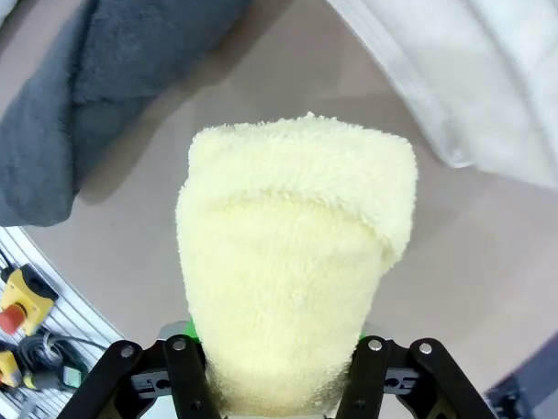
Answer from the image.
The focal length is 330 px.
Tell me the distance between the camera and the surface at (96, 273). A rough figure will do. -> ~262 millimeters
Tell me the distance from the viewpoint to the surface at (476, 101). A rough figure will do. -> ~142 millimeters
am i right that the surface at (92, 145) is further from camera than the surface at (362, 151) -> yes
